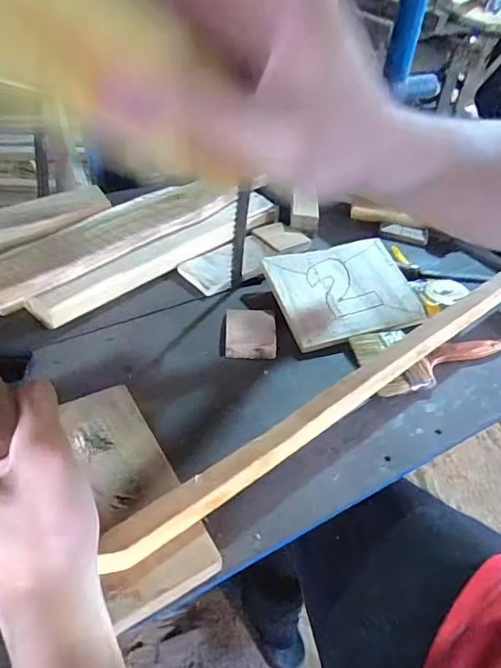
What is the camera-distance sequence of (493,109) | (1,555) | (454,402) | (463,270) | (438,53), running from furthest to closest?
1. (493,109)
2. (438,53)
3. (463,270)
4. (454,402)
5. (1,555)

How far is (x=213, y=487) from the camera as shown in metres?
0.381

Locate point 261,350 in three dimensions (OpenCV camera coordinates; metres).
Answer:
(0.013, 0.020, 0.553)

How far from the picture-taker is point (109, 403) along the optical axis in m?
0.465

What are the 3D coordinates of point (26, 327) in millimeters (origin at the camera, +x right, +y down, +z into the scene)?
(-268, -8, 569)

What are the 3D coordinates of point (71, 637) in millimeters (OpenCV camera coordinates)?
(-75, 128, 200)

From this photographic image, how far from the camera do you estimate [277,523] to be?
1.353 ft

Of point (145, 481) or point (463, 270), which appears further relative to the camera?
point (463, 270)

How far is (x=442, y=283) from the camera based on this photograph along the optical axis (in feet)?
2.080

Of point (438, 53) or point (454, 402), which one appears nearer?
point (454, 402)

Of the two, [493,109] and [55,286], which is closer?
[55,286]

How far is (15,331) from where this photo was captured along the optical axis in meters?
0.556

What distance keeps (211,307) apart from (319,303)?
137 mm

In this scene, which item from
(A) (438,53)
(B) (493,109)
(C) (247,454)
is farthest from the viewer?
(B) (493,109)

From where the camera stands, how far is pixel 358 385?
18.24 inches

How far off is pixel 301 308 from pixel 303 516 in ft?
0.828

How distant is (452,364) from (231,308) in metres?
0.274

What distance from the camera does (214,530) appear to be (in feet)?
1.313

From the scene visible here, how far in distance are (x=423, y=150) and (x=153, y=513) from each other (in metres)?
0.307

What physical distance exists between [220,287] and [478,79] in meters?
2.030

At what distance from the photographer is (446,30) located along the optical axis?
1.672 metres

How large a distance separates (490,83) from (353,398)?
2260 millimetres

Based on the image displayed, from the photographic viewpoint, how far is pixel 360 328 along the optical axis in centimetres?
57.6
